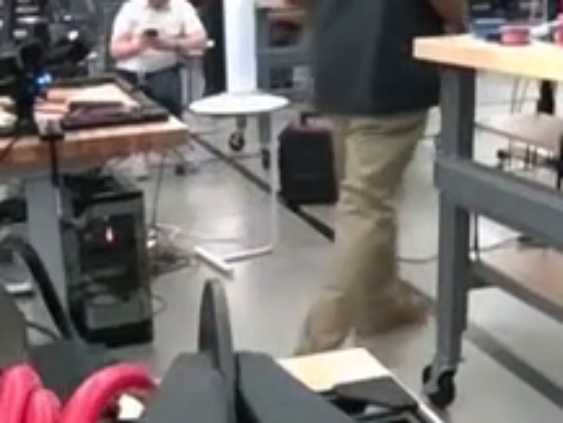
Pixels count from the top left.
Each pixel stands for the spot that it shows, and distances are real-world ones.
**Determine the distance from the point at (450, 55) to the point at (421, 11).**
about 28.1 cm

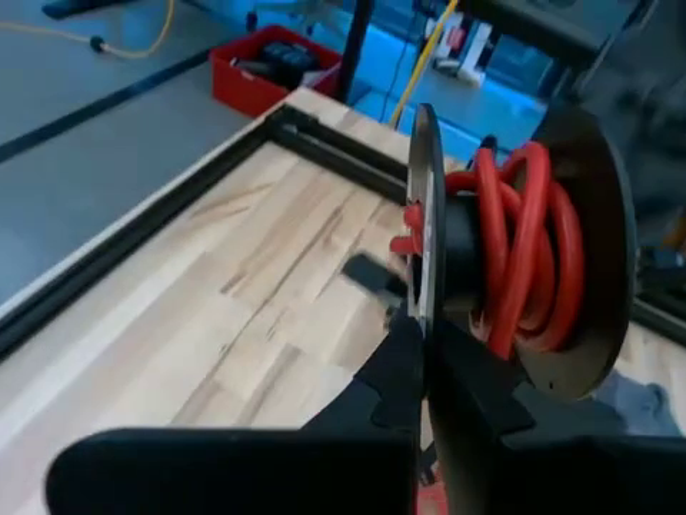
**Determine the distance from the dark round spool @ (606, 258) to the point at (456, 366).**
about 5.5 cm

